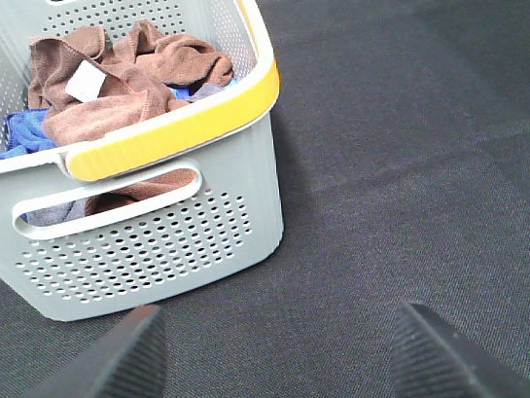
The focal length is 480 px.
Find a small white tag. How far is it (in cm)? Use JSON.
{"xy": [83, 87], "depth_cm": 44.0}
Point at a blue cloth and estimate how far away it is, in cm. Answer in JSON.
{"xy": [27, 138], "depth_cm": 47.7}
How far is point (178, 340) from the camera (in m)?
0.400
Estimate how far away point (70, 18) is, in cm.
56.6
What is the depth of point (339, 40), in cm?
66.6
